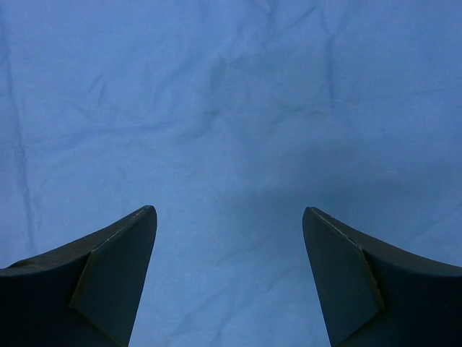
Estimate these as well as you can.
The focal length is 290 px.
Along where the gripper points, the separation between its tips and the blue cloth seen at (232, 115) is 0.122 m.
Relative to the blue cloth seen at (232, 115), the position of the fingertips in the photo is lower.
